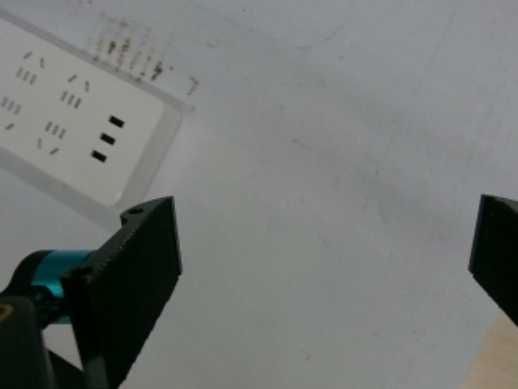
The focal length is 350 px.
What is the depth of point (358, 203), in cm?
25.8
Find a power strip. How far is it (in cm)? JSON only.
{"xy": [62, 114], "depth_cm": 25.7}
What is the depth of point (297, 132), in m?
0.266
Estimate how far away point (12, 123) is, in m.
0.261
